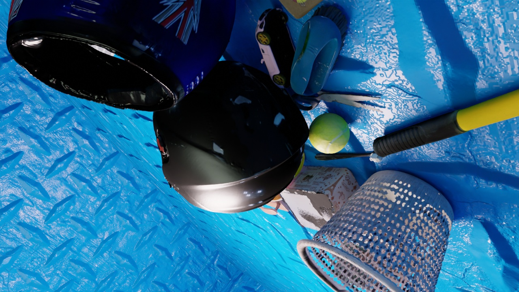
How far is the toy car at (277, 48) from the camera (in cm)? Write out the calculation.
Edge pixels: (267, 9), (284, 87)
Real span across the line of sight ≈ 11.6 cm
Apparent span = sqrt((284 - 267)^2 + (87 - 9)^2) = 80 px
Focal length ≈ 370 px
Distance from the camera = focal length * real span / apparent span = 370 * 11.6 / 80 = 53.6 cm
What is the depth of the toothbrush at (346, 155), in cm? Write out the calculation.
Edge pixels: (316, 154), (382, 157)
Real span across the line of sight ≈ 12.1 cm
Apparent span = sqrt((382 - 316)^2 + (157 - 154)^2) = 66 px
Distance from the camera = focal length * real span / apparent span = 370 * 12.1 / 66 = 67.8 cm
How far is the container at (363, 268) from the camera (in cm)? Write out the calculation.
Edge pixels: (328, 245), (397, 288)
Real span across the line of sight ≈ 19.7 cm
Apparent span = sqrt((397 - 328)^2 + (288 - 245)^2) = 81 px
Distance from the camera = focal length * real span / apparent span = 370 * 19.7 / 81 = 90.0 cm
